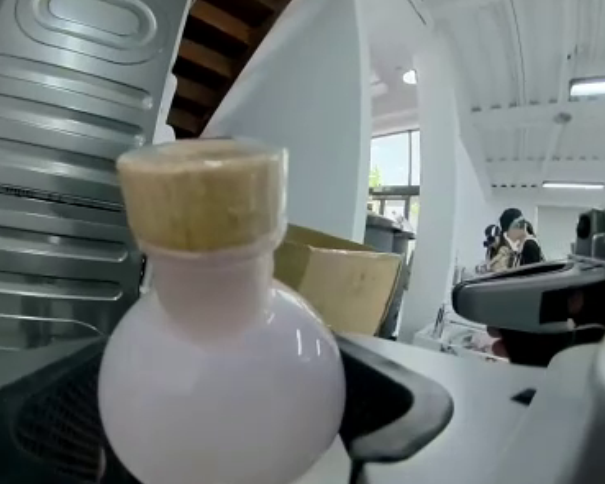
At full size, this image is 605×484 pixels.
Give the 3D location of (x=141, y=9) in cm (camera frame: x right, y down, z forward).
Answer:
(-35.1, -58.8, 36.7)

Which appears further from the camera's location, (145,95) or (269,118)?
(269,118)

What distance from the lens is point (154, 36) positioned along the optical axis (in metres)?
0.41

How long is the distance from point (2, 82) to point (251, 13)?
1575mm

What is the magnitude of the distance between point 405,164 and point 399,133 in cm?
98.6

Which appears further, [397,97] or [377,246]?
[397,97]

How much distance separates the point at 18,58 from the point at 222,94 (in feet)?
5.18

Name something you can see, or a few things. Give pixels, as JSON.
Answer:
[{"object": "bottle", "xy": [218, 394]}]

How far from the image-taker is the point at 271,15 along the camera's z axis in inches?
48.25

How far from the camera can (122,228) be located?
0.44m

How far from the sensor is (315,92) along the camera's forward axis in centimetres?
121.3

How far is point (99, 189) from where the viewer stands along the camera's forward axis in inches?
15.34

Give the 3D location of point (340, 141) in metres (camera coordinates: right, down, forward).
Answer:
(0.187, -0.446, 1.108)

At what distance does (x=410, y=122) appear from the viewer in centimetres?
660.1

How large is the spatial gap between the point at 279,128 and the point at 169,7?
0.98 metres

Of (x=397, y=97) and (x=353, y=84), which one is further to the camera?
(x=397, y=97)

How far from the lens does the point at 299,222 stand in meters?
1.24

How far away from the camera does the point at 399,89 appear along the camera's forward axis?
561.0cm
